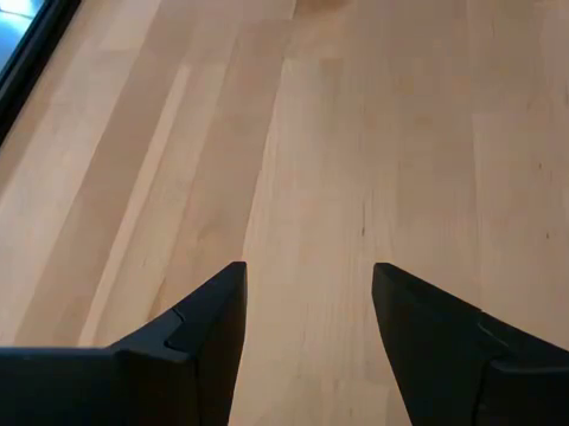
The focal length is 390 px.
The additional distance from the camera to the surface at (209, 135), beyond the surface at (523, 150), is 44mm.
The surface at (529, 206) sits 232mm from the camera.
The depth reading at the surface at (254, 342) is 219mm.
